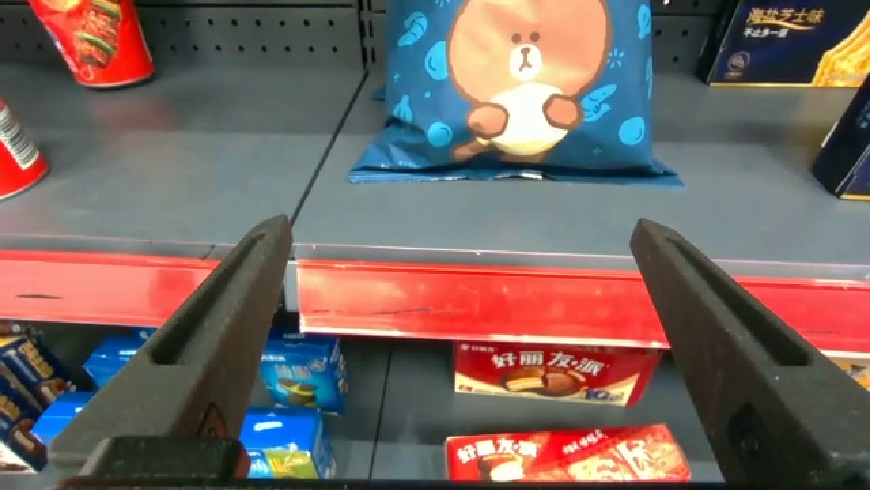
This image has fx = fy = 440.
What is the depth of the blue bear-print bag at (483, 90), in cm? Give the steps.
Physical span ≈ 15.9 cm
Edges: (386, 90), (651, 92)
Apparent span = √((651 - 386)² + (92 - 90)²) = 265 px
Depth = focal length · physical span / apparent span = 440 · 15.9 / 265 = 26.4 cm
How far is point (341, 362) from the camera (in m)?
0.583
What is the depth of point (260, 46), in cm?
44.8
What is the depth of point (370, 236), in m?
0.245
